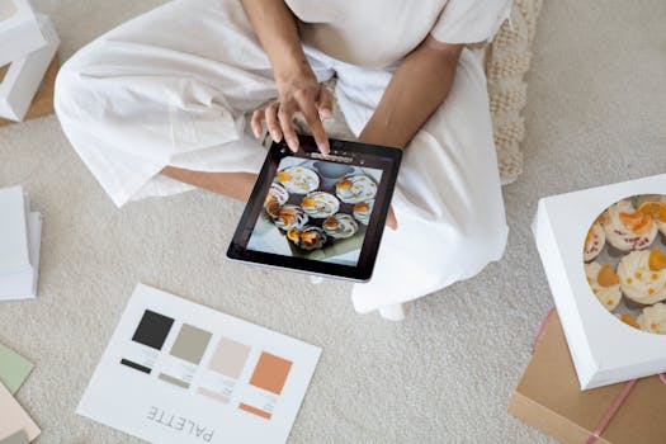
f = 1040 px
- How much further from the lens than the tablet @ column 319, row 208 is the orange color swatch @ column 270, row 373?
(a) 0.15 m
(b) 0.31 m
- (b) 0.31 m
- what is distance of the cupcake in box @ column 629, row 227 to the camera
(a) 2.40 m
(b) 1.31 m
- (b) 1.31 m
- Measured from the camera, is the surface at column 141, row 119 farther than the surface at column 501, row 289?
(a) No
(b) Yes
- (a) No
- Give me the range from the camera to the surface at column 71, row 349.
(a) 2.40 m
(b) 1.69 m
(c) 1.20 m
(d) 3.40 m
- (b) 1.69 m
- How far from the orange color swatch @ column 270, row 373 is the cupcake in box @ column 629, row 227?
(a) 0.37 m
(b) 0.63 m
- (b) 0.63 m
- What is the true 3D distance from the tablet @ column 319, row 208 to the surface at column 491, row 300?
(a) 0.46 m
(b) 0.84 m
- (a) 0.46 m
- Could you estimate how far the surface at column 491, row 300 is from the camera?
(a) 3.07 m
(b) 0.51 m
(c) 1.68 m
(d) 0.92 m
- (c) 1.68 m
